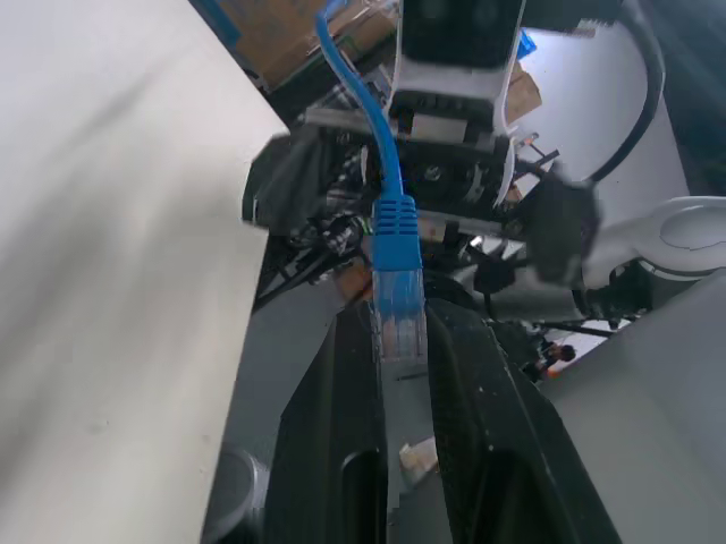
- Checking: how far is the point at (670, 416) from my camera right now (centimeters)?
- 22.6 cm.
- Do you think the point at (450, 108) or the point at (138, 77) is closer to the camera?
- The point at (450, 108).
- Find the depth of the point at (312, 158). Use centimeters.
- 15.0 cm.
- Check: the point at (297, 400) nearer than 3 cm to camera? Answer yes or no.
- No.
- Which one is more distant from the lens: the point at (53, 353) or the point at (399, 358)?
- The point at (53, 353).
